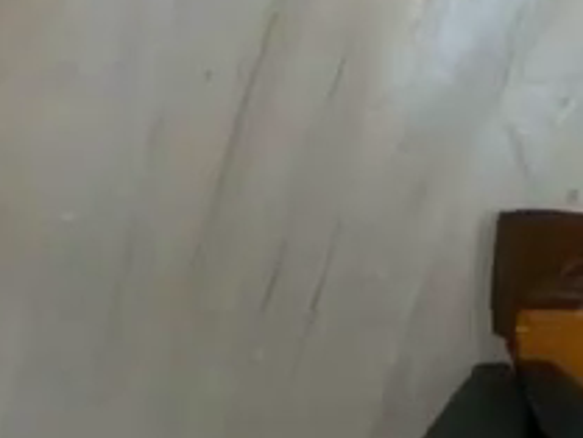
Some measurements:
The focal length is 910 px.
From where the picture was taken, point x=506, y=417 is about 3.4 inches away.
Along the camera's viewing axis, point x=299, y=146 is 3.4 inches out.
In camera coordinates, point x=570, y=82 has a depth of 3.3 inches.
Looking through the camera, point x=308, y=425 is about 3.6 inches away.
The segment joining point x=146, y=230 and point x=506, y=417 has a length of 1.5 inches.
